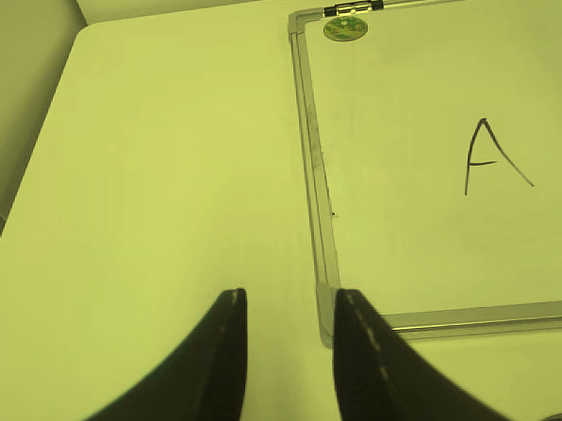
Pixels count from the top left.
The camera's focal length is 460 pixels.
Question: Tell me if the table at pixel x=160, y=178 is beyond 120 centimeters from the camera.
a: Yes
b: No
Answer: b

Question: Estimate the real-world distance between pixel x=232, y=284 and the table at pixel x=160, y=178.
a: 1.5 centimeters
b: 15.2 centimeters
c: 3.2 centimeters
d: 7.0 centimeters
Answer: b

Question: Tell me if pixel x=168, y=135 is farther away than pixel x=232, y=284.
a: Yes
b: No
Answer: a

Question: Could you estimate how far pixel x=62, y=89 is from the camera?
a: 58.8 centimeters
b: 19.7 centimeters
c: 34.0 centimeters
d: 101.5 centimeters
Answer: a

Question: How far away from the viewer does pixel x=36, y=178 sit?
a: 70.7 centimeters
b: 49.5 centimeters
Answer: b

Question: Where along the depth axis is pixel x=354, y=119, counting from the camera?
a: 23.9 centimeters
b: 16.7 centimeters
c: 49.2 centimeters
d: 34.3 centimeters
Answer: c

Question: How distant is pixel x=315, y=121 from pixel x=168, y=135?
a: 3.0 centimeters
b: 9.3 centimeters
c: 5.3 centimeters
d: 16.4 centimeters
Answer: d

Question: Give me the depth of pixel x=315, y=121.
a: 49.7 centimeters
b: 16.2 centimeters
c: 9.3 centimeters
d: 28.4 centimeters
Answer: a

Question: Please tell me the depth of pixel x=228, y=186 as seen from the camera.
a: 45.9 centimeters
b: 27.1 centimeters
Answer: a

